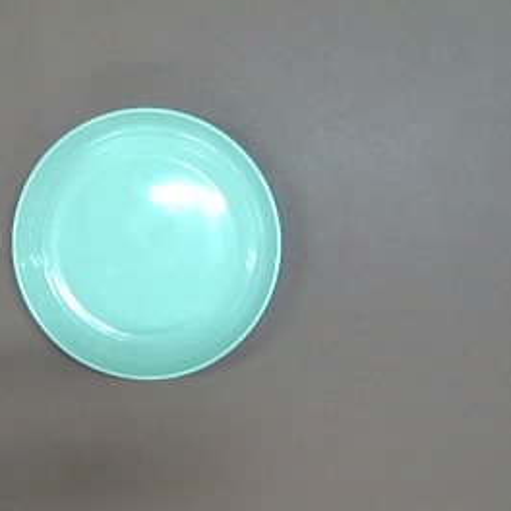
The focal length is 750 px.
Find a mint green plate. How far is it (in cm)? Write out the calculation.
Position in the image: (148, 244)
Edges: (146, 109), (146, 378)
Size in the image = 378 - 109 = 269 px
Real size ≈ 19.8 cm
Depth = focal length · real size / size in the image = 750 · 19.8 / 269 = 55.2 cm
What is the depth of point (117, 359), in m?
0.576
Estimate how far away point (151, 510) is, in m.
0.610
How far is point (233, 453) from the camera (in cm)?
60.0
